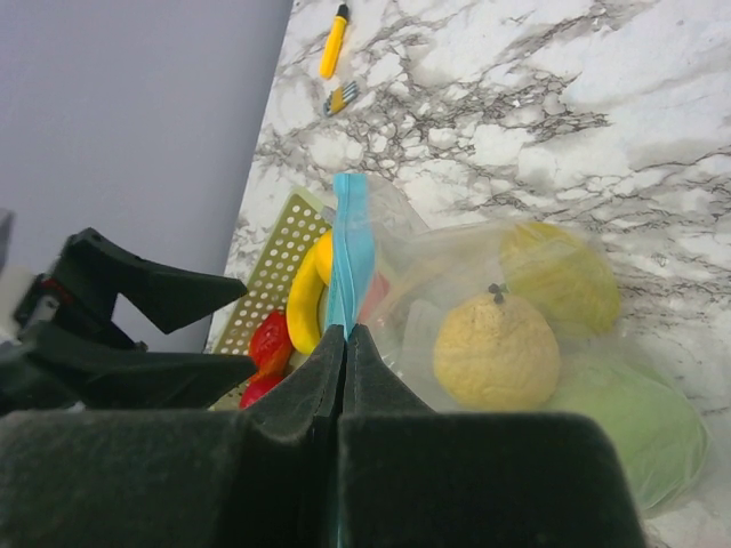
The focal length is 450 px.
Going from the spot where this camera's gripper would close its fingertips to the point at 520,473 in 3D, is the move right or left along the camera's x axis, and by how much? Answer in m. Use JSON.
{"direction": "right", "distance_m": 0.017}

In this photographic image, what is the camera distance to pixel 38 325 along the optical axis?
0.230m

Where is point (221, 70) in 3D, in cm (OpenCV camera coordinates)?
(-24.2, -33.8, 73.0)

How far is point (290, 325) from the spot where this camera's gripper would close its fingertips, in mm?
397

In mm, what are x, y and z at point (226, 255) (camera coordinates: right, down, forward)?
(-254, -38, 802)

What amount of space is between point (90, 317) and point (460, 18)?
17.91 inches

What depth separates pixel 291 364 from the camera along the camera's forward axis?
56.8cm

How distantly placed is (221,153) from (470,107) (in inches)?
18.43

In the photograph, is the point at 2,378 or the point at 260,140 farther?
the point at 260,140

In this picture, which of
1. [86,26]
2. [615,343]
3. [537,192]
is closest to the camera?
[615,343]

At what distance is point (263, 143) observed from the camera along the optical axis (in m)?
0.725

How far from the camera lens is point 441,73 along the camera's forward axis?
484 mm

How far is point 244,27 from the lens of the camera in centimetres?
74.3

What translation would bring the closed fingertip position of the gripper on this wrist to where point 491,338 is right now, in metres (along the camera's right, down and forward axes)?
(0.070, 0.012, 0.082)

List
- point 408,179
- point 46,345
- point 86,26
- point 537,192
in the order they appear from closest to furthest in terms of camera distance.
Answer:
point 46,345
point 537,192
point 408,179
point 86,26

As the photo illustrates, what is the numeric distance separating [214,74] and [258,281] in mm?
399

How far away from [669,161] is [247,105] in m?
0.656

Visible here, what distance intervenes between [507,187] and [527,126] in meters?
0.058

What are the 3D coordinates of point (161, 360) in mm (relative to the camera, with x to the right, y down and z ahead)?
(-119, 48, 257)

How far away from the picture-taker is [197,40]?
0.696 m

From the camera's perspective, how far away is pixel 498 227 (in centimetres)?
35.5

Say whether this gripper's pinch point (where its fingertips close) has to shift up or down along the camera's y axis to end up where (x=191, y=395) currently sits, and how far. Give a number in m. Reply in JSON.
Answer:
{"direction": "down", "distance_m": 0.054}

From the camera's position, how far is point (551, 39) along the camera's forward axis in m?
0.400

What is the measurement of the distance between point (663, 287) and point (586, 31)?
0.228 meters

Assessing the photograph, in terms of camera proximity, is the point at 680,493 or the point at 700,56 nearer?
the point at 680,493

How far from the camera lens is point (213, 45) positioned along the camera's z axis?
28.13 inches

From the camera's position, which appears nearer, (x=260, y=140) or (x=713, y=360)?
(x=713, y=360)
